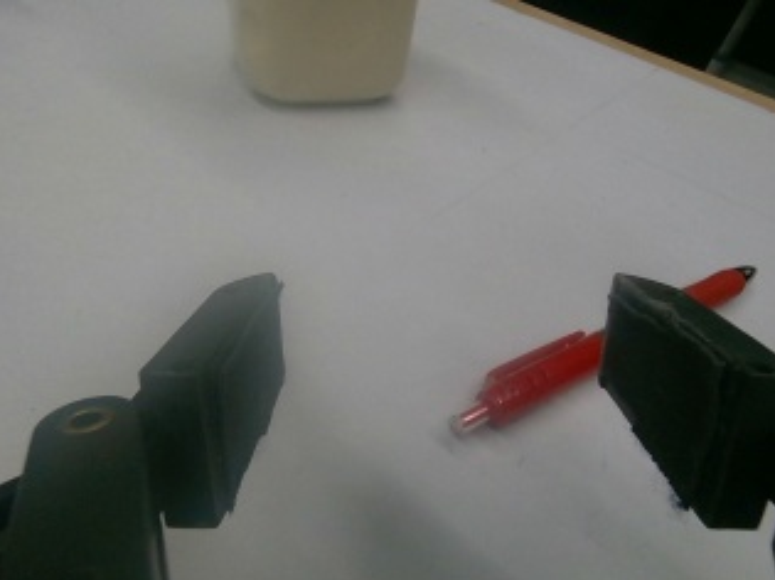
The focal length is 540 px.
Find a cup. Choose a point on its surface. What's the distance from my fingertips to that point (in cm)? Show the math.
Where the fingertips would meet: pixel (442, 325), depth ≈ 11.2 cm
Cup: pixel (325, 47), depth ≈ 24.1 cm
Ahead = object depth − fingertip depth = 24.1 − 11.2 = 12.9 cm
Right of the fingertips ≈ -4.2 cm
Down from the fingertips ≈ -11.8 cm
Total distance = √(ahead² + right² + down²) = √(12.9² + (-4.2)² + (-11.8)²) = 18.0 cm
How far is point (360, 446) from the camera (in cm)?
13.8
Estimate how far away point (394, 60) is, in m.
0.258
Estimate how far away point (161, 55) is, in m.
0.282
